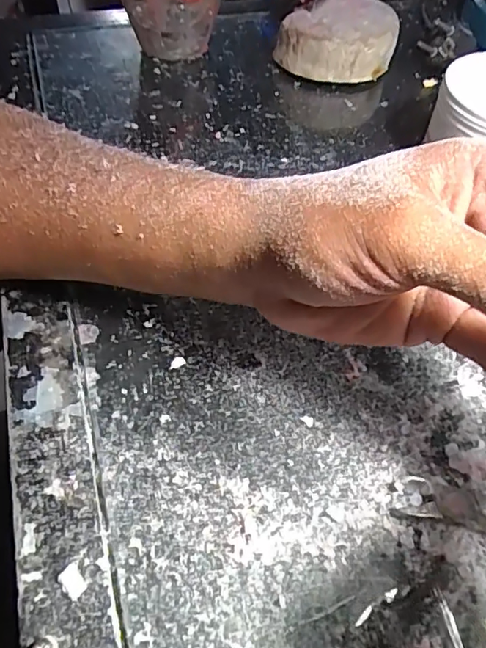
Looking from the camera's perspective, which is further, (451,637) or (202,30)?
(202,30)

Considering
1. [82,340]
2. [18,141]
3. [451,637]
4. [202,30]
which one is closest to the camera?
[451,637]

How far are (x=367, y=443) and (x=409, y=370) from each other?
0.045m

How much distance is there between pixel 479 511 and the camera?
21.1 cm

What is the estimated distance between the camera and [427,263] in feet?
0.504

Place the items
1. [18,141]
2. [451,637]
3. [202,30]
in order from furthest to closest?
[202,30] → [18,141] → [451,637]

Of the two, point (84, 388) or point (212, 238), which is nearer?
point (212, 238)

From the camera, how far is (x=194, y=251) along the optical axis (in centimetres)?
20.3

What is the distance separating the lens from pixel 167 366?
0.250 meters

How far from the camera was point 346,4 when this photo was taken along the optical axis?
401 millimetres

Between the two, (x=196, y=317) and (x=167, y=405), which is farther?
(x=196, y=317)

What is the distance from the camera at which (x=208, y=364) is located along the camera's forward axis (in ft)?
0.828

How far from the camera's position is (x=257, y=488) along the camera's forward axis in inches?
8.68

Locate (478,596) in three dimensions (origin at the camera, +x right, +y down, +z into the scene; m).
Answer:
(0.086, 0.099, 0.203)

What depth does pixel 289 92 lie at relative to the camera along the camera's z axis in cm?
39.2

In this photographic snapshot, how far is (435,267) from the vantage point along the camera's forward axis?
0.153 meters

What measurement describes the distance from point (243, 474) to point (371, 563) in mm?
58

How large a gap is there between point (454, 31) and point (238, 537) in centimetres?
39.5

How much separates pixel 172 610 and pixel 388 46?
0.380 metres

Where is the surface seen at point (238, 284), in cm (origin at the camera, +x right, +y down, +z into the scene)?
(-0.2, -1.6, 20.6)

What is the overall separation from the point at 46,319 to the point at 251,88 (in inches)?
9.56

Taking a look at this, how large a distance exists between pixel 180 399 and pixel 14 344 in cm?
8.7

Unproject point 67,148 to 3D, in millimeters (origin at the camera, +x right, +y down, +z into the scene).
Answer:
(-77, -77, 228)
